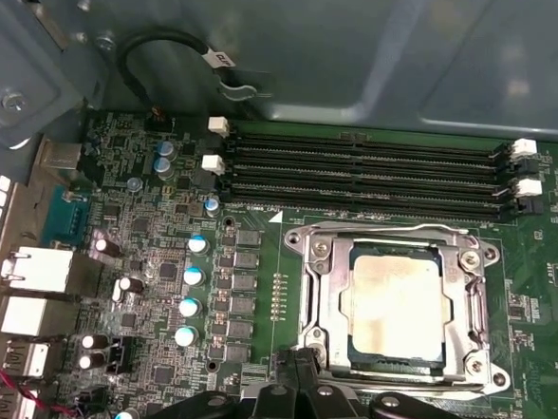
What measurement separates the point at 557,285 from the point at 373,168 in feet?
0.334

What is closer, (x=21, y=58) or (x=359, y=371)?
(x=21, y=58)

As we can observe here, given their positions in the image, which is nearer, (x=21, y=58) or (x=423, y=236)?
(x=21, y=58)

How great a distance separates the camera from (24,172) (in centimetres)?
15.4

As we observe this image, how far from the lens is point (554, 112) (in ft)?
0.590

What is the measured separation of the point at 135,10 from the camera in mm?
138

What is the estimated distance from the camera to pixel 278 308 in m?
0.171

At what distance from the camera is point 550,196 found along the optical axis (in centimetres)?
19.2

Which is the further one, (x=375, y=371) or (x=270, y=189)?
(x=270, y=189)

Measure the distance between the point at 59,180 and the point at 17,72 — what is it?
0.067m

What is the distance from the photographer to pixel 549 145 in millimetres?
200

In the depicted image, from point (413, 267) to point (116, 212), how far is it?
0.144 metres

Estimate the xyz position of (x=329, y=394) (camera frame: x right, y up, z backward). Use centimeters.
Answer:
(1.5, -5.3, -10.7)

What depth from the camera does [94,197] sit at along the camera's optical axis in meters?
0.186

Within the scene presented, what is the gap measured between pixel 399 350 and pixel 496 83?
4.78 inches

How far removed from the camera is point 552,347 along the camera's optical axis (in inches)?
6.68

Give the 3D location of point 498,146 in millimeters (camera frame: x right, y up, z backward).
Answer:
(110, 31, -190)
